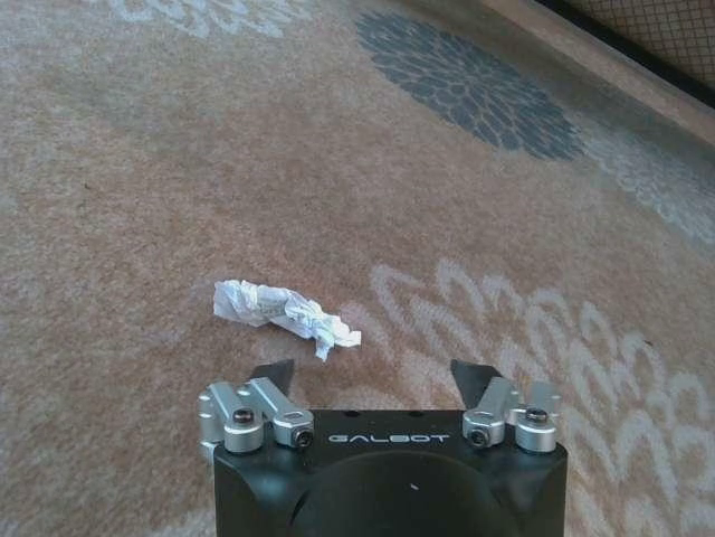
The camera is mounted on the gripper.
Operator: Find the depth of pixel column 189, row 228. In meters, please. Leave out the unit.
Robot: 0.259
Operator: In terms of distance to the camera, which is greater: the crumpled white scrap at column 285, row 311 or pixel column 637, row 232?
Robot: pixel column 637, row 232
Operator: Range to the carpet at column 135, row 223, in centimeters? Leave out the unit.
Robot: 24.7
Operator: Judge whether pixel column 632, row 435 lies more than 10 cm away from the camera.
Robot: Yes
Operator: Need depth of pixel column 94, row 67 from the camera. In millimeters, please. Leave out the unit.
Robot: 324
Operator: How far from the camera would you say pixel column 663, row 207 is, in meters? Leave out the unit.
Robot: 0.592
